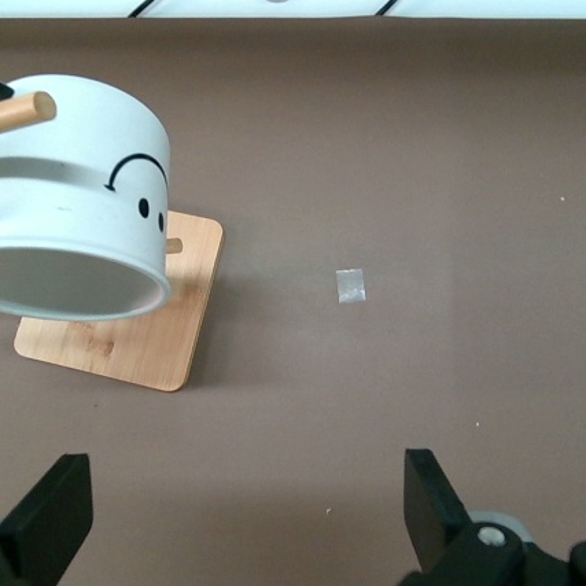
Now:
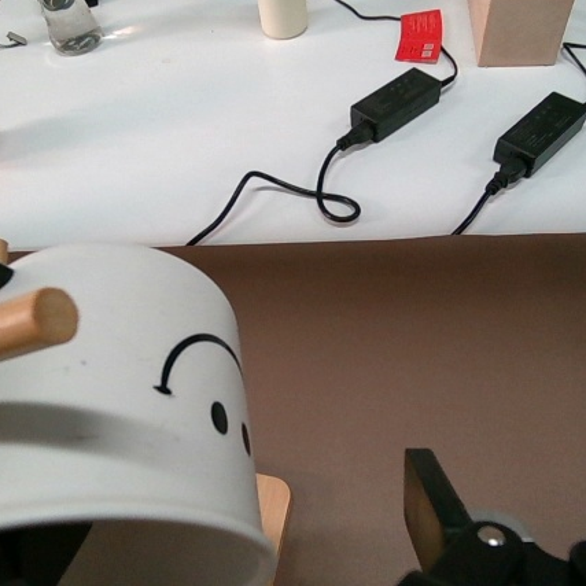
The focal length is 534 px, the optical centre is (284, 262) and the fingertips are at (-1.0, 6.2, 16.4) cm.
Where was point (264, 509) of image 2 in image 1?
[203, 241]
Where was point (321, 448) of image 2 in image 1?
[249, 197]
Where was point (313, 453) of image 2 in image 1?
[242, 201]
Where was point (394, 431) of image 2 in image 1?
[307, 187]
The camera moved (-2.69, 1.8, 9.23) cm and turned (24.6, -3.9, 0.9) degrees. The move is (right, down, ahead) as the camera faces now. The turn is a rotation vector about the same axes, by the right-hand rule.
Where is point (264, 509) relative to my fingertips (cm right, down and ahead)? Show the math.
Same point in image 1: (203, 241)
Lens distortion: small
With the camera's turn undone = (203, 241) rotated by (-24.6, 3.9, -0.9) degrees = (237, 482)
Shift in x = 237 - 264 = -27 px
Pixels from centre = 237 - 284 = -47 px
Depth = (focal length · move right - pixels from centre · move ahead) / shift = (534 · (-2.69) - (-47) · 9.23) / (-27) = (-1436.46 - (-433.81)) / (-27) = -1002.65 / (-27) = 37.1 cm
Right of the camera ≈ -1.4 cm
Down from the camera ≈ 17.4 cm
Offset = (right, down, depth) - fingertips = (-1.4, 17.4, 37.1) - (-1.0, 6.2, 16.4) = (-0.4, 11.2, 20.7) cm
If I closed now, would that point be between the fingertips? no
